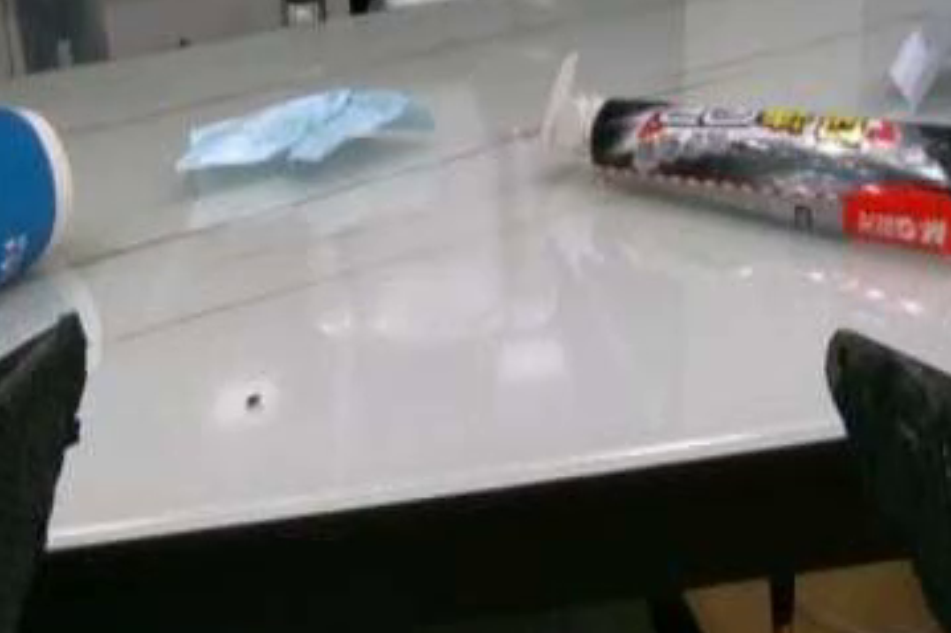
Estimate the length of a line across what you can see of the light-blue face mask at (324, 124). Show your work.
Real size ≈ 13.7 cm
Edges: (178, 168), (414, 98)
Size in pixels = √((414 - 178)² + (168 - 98)²) = 246 px
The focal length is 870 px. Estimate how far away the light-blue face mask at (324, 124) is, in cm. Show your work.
Distance from the camera = focal length · real size / size in pixels = 870 · 13.7 / 246 = 48.5 cm
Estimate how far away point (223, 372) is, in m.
0.315
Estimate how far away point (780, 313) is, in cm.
28.4
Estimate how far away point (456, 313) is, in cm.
32.2
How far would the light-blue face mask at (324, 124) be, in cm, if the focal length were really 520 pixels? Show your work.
Distance from the camera = focal length · real size / size in pixels = 520 · 13.7 / 246 = 29.0 cm
